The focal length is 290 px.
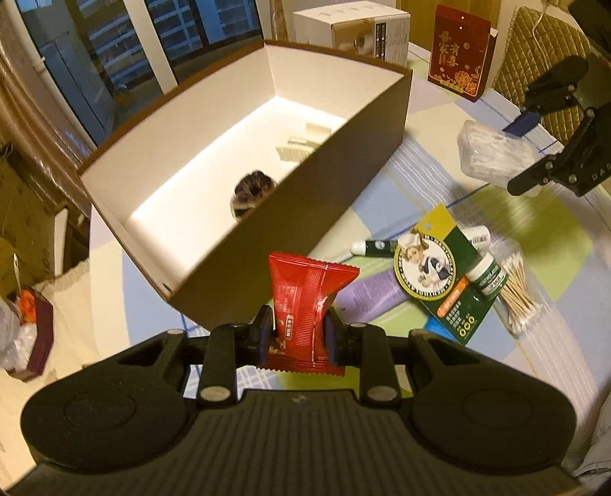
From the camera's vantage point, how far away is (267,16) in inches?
42.90

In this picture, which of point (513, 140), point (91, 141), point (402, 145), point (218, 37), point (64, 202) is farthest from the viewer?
point (218, 37)

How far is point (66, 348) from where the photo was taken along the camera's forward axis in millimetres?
529

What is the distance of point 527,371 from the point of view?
0.18 metres

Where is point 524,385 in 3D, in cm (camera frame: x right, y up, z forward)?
(5.9, -3.7, 5.0)

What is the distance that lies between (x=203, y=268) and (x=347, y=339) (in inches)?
3.89

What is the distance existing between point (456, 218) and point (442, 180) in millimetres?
57

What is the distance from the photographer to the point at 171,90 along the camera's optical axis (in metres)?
0.29

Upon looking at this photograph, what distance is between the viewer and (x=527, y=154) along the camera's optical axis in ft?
0.60

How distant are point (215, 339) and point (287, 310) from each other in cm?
5.6

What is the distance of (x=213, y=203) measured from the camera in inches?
13.23

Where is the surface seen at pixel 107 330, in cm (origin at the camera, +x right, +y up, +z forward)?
(-22.2, -10.0, 26.4)

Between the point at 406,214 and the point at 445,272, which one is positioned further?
the point at 406,214

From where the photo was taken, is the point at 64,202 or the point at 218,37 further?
the point at 218,37

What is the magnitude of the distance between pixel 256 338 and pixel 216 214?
24.8 centimetres

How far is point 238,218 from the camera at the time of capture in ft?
1.02

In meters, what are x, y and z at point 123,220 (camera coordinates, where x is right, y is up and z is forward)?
(-0.241, 0.033, 0.337)

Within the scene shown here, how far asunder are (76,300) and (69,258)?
1.236 ft

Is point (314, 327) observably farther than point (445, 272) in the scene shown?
No

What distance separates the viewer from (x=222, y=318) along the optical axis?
21.3 centimetres

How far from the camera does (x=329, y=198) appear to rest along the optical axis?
25.7cm

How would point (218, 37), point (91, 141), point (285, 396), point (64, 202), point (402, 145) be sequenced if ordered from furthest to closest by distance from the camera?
point (218, 37) → point (91, 141) → point (64, 202) → point (402, 145) → point (285, 396)

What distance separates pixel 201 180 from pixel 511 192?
356 mm
